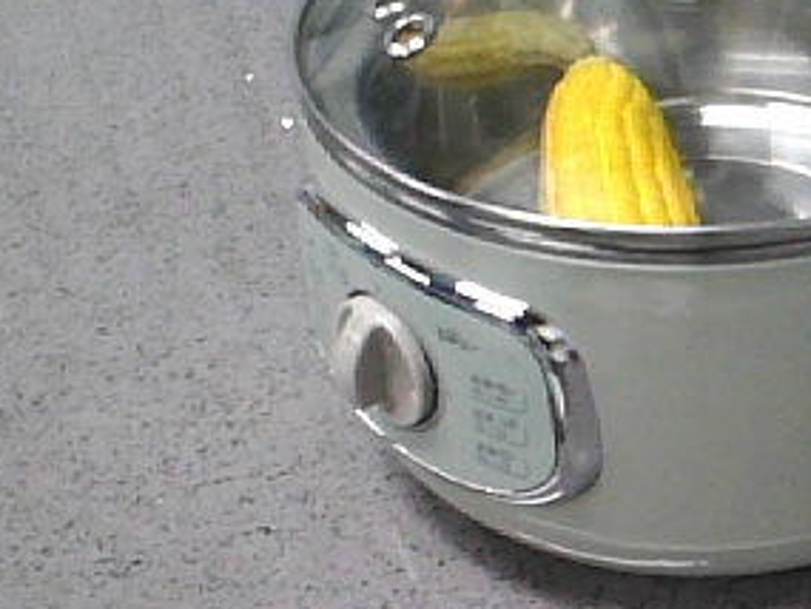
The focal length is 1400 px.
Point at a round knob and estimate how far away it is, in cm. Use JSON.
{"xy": [379, 365], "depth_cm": 38.5}
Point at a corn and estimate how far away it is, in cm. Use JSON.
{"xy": [613, 172], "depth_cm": 43.6}
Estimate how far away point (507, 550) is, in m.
0.451
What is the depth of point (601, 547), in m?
0.401
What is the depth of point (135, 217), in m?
0.599
